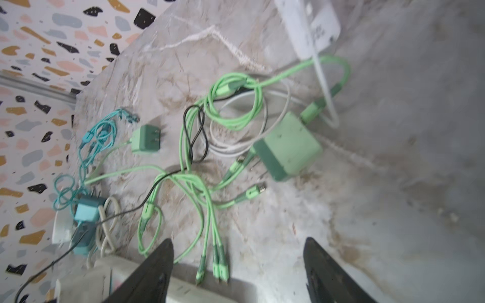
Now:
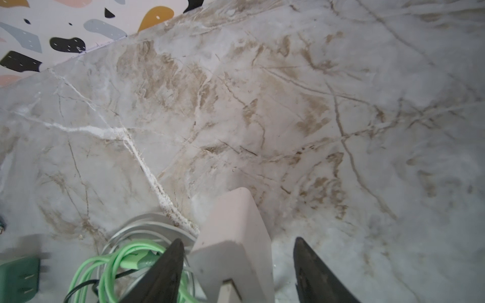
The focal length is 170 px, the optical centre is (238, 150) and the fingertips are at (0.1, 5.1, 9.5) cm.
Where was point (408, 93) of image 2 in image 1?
out of view
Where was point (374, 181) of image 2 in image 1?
out of view
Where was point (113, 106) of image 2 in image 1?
[204, 15]
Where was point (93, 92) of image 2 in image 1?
[190, 13]
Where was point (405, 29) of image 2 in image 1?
out of view
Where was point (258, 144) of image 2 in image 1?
out of view
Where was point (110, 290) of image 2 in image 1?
[212, 105]
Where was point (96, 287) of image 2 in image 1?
[202, 108]
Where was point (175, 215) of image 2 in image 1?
[251, 66]
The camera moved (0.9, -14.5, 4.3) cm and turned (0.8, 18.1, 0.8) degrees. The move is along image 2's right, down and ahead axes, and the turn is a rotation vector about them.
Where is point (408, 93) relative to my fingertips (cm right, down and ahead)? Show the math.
In image 1: out of view, so can't triangulate
Estimated depth ≈ 11.7 cm
Right of the camera ≈ 11.8 cm
Down from the camera ≈ -3.7 cm
From the fingertips = (right, down, depth) − fingertips = (11.8, -3.7, 11.7) − (0.1, 5.1, 9.5) = (11.7, -8.8, 2.2) cm
Would the fingertips close on that exact spot? no
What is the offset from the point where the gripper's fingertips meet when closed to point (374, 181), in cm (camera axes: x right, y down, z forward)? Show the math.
In image 1: out of view, so can't triangulate
Estimated depth ≈ 11.6 cm
Right of the camera = (x − centre x) × depth / focal length = (374 − 238) × 11.6 / 170 = 9.3 cm
Down from the camera = (y − centre y) × depth / focal length = (181 − 150) × 11.6 / 170 = 2.1 cm
From the fingertips = (right, down, depth) − fingertips = (9.3, 2.1, 11.6) − (0.1, 5.1, 9.5) = (9.2, -3.0, 2.1) cm
Would the fingertips close on that exact spot? no
